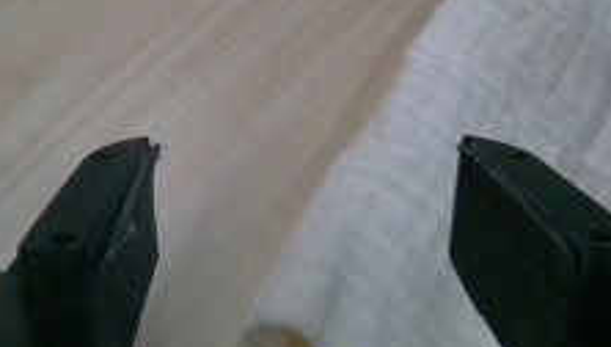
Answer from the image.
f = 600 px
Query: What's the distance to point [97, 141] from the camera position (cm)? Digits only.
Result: 15.0
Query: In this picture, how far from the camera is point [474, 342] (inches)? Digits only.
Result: 6.1
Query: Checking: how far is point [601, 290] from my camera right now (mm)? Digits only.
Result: 72
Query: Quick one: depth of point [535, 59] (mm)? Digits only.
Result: 204
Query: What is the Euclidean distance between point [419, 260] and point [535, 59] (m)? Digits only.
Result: 0.093
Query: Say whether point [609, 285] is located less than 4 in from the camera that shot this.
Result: yes
